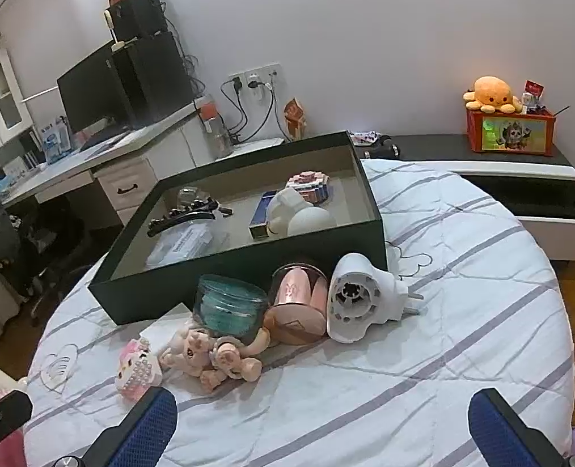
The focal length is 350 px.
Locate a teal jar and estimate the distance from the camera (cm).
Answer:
[231,304], 22.4 cm

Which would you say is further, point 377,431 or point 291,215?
point 291,215

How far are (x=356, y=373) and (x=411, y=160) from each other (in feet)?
3.48

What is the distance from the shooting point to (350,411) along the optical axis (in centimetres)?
18.5

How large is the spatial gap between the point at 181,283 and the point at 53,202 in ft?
6.17

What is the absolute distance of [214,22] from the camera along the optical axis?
128.8 cm

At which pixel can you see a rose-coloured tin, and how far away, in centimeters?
[296,304], 22.7 centimeters

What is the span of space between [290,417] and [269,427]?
0.01m

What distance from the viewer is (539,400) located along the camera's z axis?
0.486 feet

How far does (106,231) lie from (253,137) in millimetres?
1398

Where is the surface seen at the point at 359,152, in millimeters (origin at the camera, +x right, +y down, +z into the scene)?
(263, -310, 1270)

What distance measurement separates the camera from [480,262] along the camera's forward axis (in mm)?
256

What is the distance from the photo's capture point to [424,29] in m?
1.09

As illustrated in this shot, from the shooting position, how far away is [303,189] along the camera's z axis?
0.39m

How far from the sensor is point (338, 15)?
3.793 ft

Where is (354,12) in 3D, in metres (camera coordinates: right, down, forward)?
(0.227, -0.863, 1.131)

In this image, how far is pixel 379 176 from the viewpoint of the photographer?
42.1 cm

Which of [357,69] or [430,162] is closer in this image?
[430,162]

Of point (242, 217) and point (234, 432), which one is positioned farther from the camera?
point (242, 217)
